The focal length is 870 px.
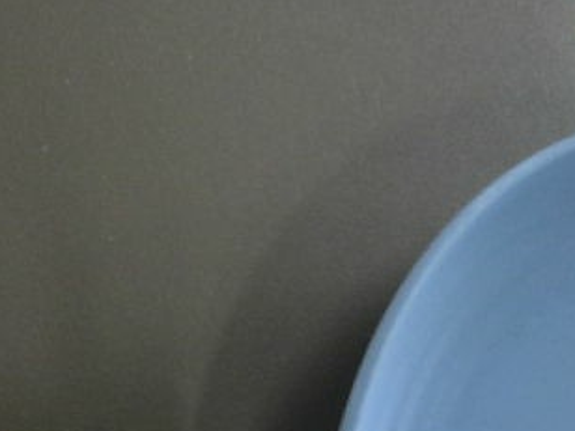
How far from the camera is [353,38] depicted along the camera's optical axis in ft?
0.687

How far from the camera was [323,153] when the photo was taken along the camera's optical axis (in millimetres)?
201

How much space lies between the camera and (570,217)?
0.198 m

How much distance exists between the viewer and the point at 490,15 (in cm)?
22.4

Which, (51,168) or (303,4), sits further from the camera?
(303,4)

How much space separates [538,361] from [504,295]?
19mm

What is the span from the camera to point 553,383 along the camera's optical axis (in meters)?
0.205

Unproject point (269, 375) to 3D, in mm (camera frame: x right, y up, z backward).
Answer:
(-4, -34, -188)

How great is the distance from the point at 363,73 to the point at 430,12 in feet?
0.088

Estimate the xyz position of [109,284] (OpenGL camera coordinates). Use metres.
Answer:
(-0.037, -0.014, -0.180)

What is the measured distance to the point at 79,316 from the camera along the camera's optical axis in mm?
177

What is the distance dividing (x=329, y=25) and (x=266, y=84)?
2.4cm

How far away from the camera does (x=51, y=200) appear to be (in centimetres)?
17.9

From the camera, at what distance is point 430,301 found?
0.599ft

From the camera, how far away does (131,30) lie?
0.626ft

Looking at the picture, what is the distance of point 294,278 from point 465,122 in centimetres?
6.1

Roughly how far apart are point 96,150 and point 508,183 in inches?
3.45

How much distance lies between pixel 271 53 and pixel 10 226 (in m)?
0.071

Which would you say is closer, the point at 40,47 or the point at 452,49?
the point at 40,47

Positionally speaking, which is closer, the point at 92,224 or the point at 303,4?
the point at 92,224

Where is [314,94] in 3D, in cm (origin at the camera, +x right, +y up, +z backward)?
(0.6, 2.9, -20.3)
